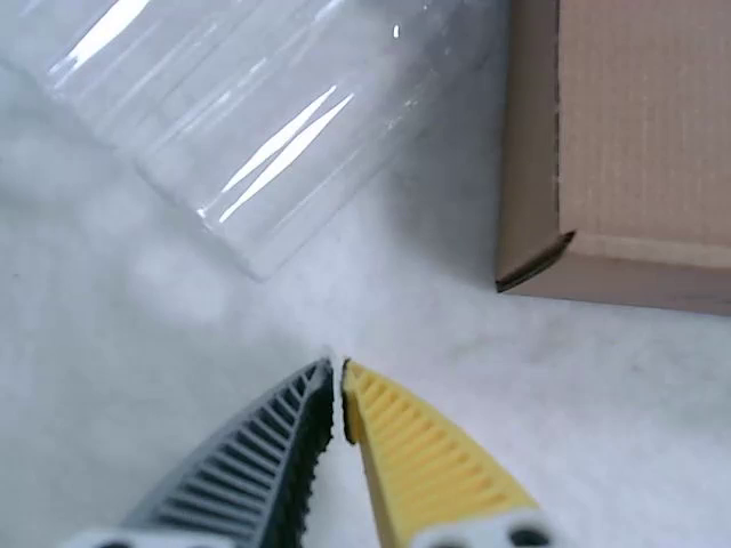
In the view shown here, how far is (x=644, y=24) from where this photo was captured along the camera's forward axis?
0.415 feet

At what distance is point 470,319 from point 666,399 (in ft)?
0.229

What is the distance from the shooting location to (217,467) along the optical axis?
96 mm

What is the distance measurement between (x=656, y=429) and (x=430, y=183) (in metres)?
0.112

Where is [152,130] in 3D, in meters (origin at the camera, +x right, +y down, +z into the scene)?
(-0.072, -0.049, 0.185)

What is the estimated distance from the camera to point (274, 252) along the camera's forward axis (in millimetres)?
182

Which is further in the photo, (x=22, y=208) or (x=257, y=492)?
(x=22, y=208)

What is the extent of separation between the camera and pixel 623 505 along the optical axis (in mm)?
171

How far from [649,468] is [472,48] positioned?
0.515 ft

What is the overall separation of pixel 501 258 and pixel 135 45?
5.88 inches

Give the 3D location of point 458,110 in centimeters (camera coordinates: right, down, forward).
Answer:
(3.7, -5.7, 18.7)

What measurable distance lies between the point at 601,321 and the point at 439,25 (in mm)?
119

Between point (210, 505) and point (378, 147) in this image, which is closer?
point (210, 505)

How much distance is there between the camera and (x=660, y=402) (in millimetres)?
174

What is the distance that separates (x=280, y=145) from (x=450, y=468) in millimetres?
129

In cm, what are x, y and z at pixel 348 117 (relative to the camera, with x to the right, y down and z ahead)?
(-0.2, -5.5, 18.7)

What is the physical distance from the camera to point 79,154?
0.184 metres

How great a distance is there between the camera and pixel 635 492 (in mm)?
172

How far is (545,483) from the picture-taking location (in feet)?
0.566

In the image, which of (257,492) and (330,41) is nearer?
(257,492)

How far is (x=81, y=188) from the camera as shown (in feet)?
0.602
